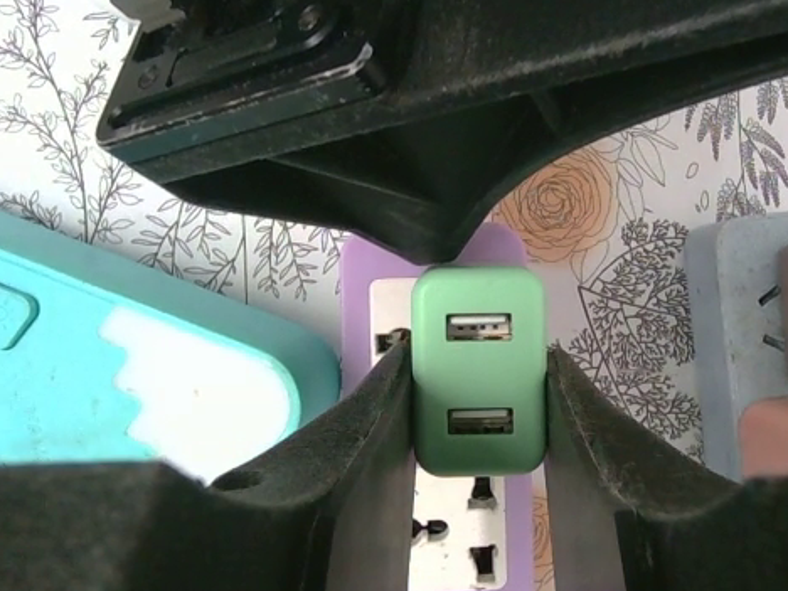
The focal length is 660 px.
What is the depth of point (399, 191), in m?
0.121
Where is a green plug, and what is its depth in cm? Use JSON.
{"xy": [479, 381], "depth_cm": 12.5}
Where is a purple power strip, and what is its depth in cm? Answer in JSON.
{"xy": [472, 549], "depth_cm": 17.5}
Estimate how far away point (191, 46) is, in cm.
9.2
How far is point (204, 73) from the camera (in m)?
0.088
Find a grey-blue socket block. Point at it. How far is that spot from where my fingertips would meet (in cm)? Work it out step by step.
Where the fingertips would meet: at (483, 362), depth ~ 14.9 cm
Grey-blue socket block: at (741, 330), depth ~ 18.6 cm
Forward = object depth - fingertip depth = 18.6 - 14.9 = 3.7 cm
Right of the fingertips ~ 7.2 cm
Down from the fingertips ~ -0.4 cm
Straight-line distance = sqrt(forward**2 + right**2 + down**2) = sqrt(3.7**2 + 7.2**2 + (-0.4)**2) = 8.1 cm
